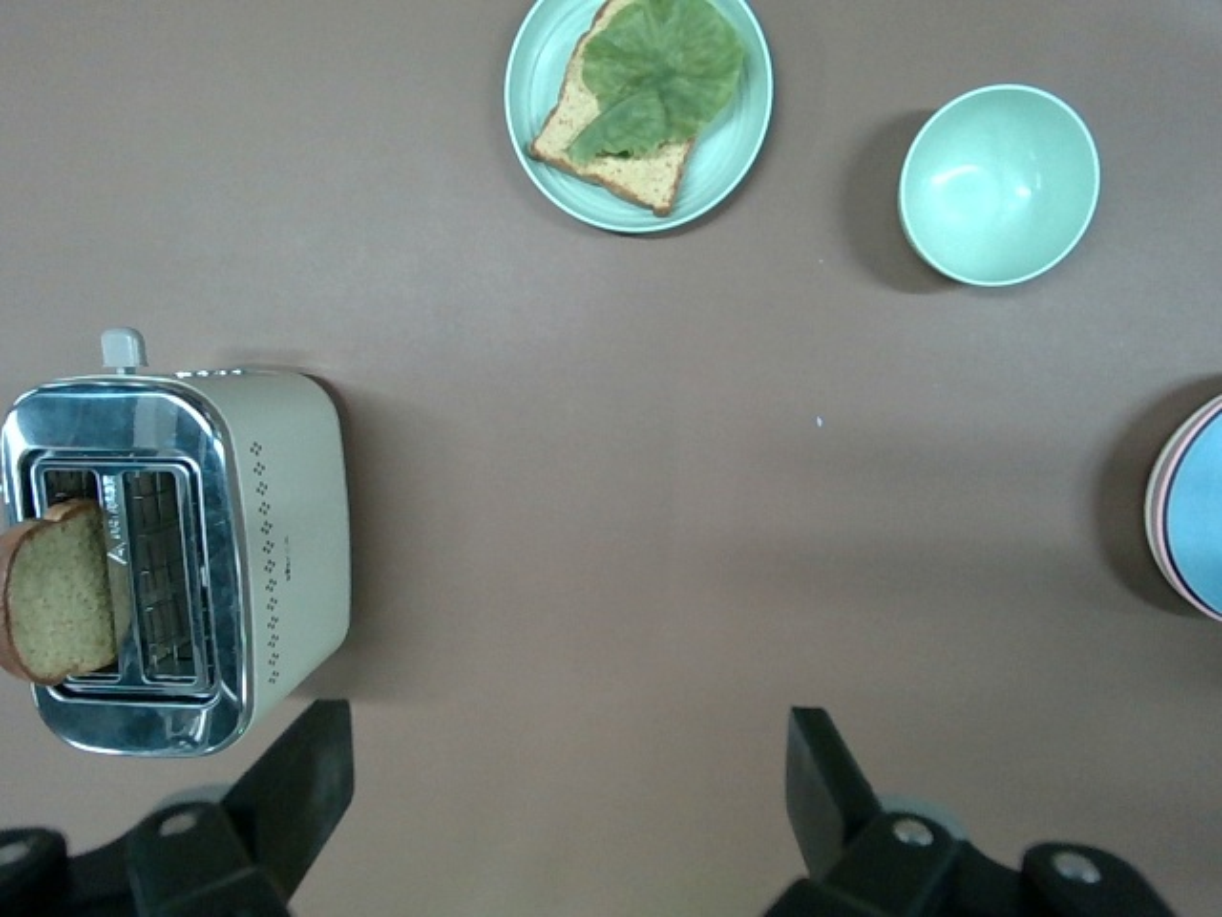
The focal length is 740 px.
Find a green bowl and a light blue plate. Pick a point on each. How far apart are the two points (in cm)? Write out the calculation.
Green bowl: at (999, 180), depth ≈ 54.6 cm
Light blue plate: at (548, 33), depth ≈ 55.2 cm
Offset in the image plane ≈ 35.4 cm
Depth offset = 55.2 − 54.6 = 0.6 cm
Total distance = √(offset in the image plane² + depth offset²) = √(35.4² + 0.6²) = 35.4 cm
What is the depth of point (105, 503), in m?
0.456
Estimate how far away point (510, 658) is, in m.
0.642
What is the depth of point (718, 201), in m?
0.556
